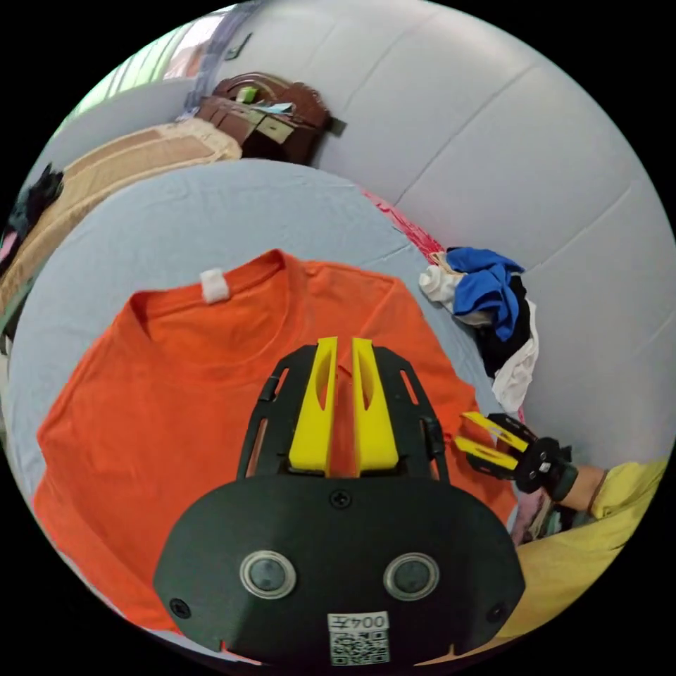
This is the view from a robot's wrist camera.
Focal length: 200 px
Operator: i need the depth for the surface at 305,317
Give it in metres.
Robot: Approx. 0.245 metres
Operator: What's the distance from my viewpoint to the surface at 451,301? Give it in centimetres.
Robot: Approx. 45.7 centimetres
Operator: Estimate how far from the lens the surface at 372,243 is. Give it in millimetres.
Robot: Approx. 411 millimetres
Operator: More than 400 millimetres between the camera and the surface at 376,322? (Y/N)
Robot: N
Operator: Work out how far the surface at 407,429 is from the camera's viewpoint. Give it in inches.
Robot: Approx. 2.8 inches
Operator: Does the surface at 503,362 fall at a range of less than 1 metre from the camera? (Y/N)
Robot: Y
